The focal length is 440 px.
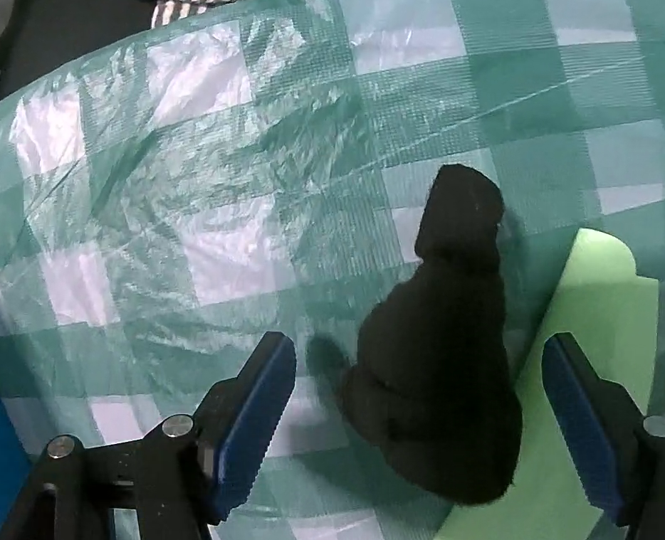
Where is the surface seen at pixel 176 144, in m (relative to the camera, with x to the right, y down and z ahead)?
(-0.054, -0.040, 0.136)

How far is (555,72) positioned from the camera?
0.395 ft

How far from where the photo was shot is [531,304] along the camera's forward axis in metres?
0.133

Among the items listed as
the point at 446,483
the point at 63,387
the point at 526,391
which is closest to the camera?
the point at 446,483

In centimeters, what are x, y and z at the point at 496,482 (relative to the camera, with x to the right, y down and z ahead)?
(4.4, 6.2, 10.8)

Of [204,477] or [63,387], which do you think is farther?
[63,387]

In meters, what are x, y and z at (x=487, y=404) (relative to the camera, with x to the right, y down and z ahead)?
(0.040, 0.037, 0.107)

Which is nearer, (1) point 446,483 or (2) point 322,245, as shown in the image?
(1) point 446,483

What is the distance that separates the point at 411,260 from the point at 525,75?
7.2 centimetres

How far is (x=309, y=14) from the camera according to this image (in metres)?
0.125

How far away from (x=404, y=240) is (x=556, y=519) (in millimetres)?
128

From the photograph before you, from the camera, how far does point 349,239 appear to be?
136mm

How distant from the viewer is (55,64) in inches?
14.23

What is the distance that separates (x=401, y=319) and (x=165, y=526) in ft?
0.240

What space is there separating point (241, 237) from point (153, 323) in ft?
0.153

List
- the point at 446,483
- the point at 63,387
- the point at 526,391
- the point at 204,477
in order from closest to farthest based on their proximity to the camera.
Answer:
the point at 204,477, the point at 446,483, the point at 526,391, the point at 63,387

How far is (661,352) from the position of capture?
13.1 cm

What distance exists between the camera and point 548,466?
0.132 m

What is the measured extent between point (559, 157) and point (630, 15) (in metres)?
0.068

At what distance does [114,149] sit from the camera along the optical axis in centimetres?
13.8

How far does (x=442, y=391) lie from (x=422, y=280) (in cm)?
2.9

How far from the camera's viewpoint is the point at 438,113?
12.7cm

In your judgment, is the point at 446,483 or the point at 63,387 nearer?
the point at 446,483
